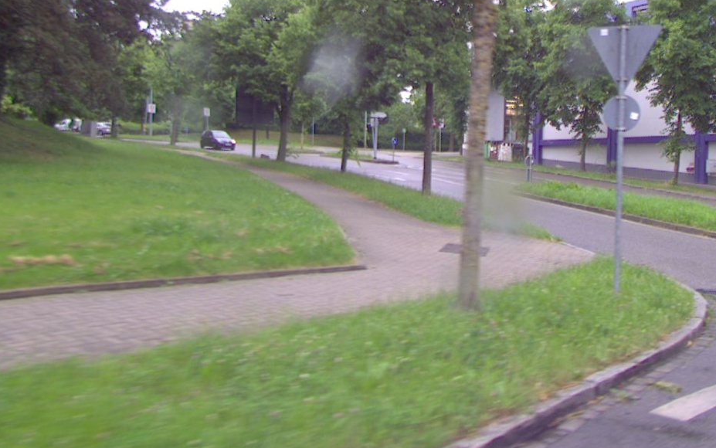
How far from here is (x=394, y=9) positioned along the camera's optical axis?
19.9 meters

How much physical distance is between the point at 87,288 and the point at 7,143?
20361 mm

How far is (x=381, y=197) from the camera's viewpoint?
21.3 metres

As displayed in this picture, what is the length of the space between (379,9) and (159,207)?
10.9 meters

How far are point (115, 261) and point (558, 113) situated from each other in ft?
133

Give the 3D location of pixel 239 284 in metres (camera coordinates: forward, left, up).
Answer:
(8.05, 1.21, -0.60)

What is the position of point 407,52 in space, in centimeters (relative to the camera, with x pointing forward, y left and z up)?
(2017, -134, 441)

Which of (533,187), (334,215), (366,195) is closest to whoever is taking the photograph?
(334,215)

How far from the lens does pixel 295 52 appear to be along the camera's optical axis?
96.0 ft

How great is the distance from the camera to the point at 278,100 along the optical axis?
41474 mm

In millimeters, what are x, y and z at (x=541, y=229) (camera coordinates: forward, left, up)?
(16634, -4026, -124)

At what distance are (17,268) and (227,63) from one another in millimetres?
32013

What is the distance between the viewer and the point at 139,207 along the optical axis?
11370 millimetres

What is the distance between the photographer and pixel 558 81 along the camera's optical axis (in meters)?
44.1

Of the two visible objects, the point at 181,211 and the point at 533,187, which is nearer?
the point at 181,211

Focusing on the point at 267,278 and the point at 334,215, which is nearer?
the point at 267,278

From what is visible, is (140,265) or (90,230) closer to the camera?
(140,265)

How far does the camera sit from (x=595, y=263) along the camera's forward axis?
11.1 metres

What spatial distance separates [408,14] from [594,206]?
25.7ft

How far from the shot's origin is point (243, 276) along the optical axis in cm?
849

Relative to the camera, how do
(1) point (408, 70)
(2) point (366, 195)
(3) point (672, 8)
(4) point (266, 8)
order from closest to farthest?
1. (1) point (408, 70)
2. (2) point (366, 195)
3. (3) point (672, 8)
4. (4) point (266, 8)

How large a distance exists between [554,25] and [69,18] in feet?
90.2

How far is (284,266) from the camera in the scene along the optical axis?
9166mm
